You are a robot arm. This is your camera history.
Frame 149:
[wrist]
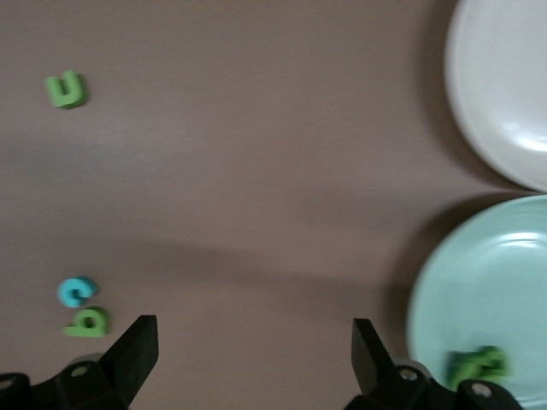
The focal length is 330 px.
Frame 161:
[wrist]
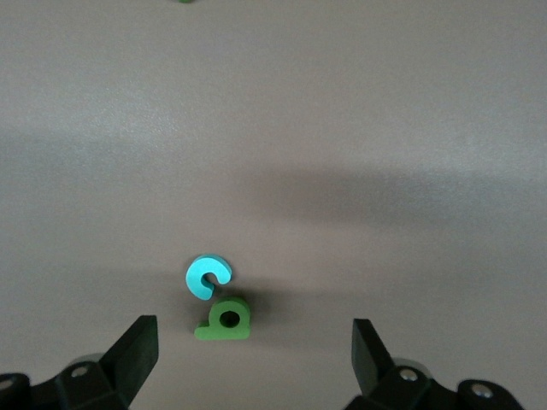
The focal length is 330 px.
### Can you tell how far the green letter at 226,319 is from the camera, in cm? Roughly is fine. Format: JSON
{"result_cm": 20}

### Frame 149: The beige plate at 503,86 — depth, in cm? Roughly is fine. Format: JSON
{"result_cm": 25}

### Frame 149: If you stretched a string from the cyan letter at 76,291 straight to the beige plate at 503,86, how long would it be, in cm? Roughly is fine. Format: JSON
{"result_cm": 38}

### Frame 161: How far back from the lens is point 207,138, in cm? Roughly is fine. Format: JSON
{"result_cm": 19}

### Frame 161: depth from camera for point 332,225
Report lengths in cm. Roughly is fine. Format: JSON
{"result_cm": 20}

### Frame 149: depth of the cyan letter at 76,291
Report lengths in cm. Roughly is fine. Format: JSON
{"result_cm": 28}

